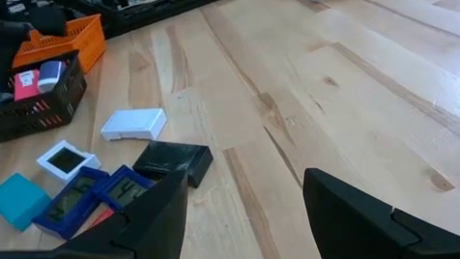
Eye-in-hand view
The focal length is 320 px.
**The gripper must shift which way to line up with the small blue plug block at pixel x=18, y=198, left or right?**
left

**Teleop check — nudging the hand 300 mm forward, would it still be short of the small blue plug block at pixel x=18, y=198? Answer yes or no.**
no

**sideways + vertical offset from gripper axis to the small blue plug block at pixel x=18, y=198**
194 mm left / 97 mm down

